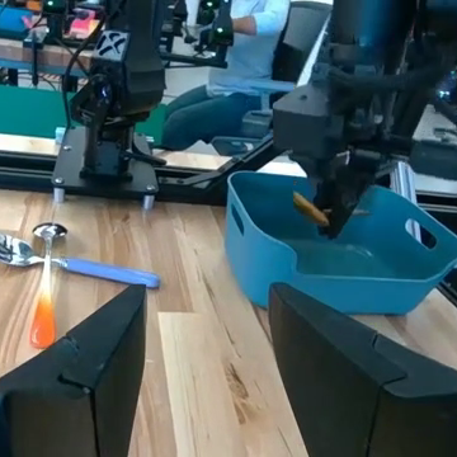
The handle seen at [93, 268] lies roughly 0.282 m from the fingertips.
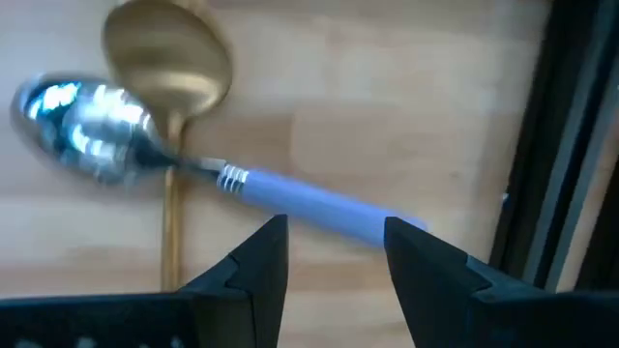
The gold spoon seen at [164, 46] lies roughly 0.088 m from the fingertips.
